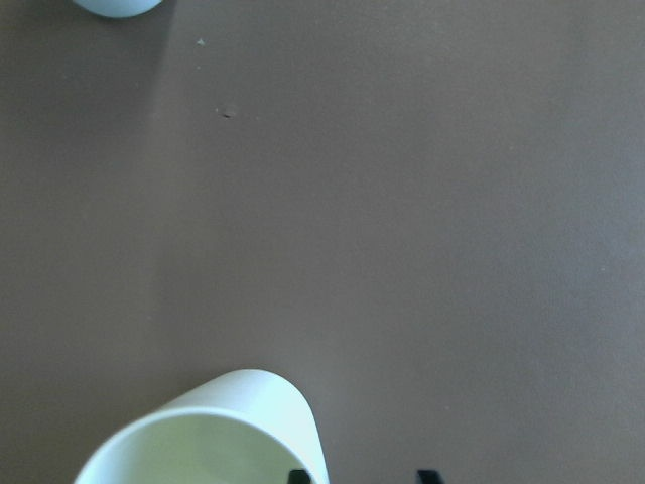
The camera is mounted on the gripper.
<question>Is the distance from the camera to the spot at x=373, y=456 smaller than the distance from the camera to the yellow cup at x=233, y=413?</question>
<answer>no</answer>
